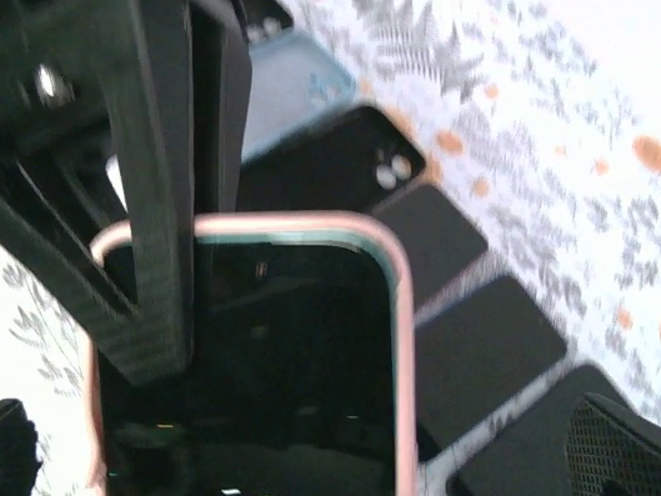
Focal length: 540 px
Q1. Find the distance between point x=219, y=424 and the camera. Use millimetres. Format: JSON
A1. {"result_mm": 115}

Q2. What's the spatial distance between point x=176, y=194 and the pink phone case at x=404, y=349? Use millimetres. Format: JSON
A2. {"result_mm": 54}

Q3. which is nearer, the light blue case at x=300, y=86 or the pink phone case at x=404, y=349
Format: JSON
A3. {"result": "pink phone case"}

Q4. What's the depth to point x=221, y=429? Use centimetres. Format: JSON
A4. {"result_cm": 11.5}

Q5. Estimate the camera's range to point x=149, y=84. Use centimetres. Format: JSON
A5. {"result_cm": 9.5}

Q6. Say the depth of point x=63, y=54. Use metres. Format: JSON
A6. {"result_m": 0.095}

